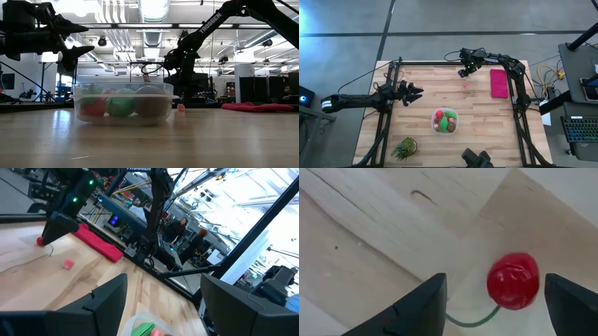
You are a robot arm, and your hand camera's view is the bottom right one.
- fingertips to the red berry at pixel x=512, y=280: 0.4 cm.
